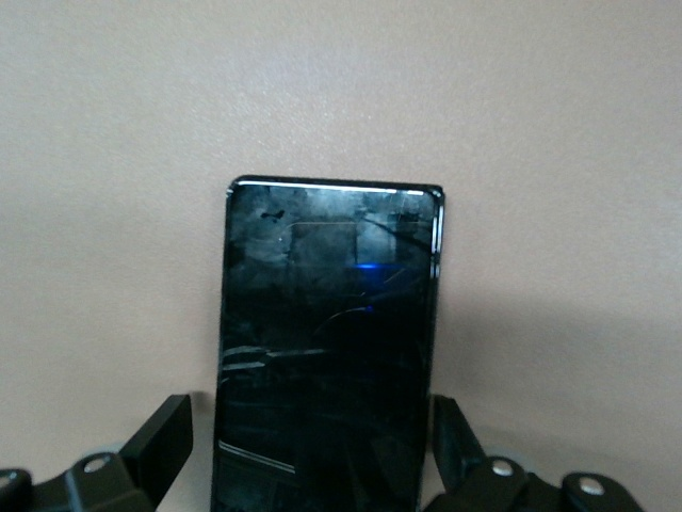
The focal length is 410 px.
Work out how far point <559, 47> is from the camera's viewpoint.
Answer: 13.5 cm
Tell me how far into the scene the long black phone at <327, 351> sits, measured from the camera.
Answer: 13.2 cm
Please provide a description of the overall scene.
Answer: A glossy, dark rectangular object resembling a smartphone is positioned between the two jaws of a gripper. Its shiny face shows reflections and smudges, including a small blue glint. The background is a plain, pale surface with soft shadows.
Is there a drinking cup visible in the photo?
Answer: No, there is no drinking cup visible in the photo.
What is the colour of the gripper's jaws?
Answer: The gripper's jaws are black.
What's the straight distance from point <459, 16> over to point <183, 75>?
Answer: 9.7 cm
